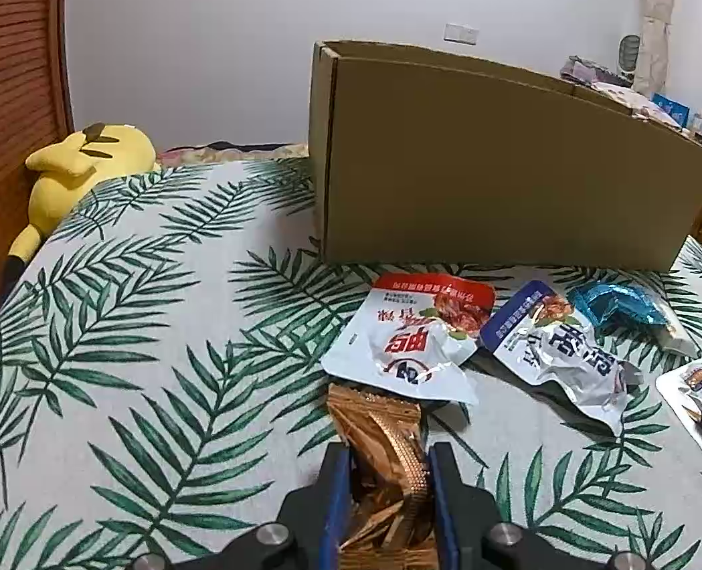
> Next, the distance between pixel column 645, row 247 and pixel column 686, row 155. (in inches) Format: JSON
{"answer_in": 3.5}
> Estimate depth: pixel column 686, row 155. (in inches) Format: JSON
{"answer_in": 8.6}
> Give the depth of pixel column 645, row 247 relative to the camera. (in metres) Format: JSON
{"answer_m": 0.273}
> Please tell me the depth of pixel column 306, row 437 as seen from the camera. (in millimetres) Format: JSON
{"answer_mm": 151}
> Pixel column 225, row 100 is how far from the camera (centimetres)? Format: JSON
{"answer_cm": 178.0}
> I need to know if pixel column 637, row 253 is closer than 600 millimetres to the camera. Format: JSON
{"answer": true}
